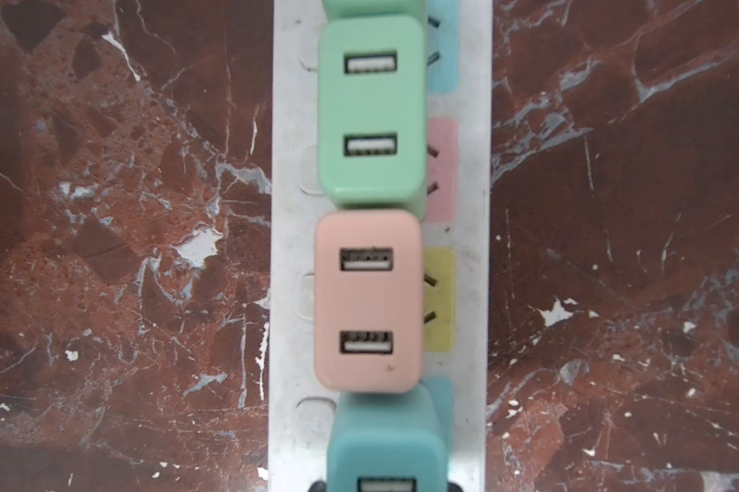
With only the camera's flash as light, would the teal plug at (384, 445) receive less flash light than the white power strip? No
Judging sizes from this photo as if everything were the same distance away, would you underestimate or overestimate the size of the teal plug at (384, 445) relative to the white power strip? Overestimate
